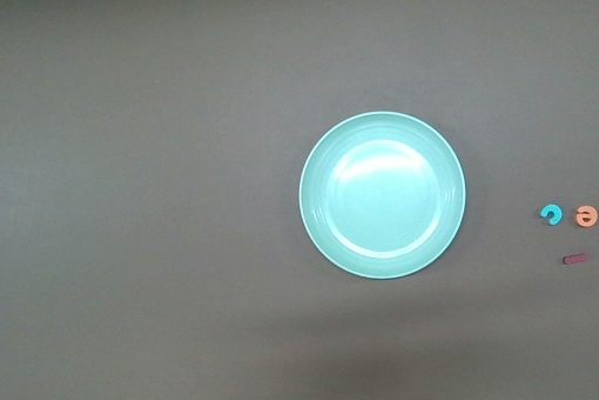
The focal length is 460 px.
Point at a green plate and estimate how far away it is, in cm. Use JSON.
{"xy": [382, 184], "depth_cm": 55.6}
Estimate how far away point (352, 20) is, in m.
0.55
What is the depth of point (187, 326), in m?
0.59
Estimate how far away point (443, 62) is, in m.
0.55
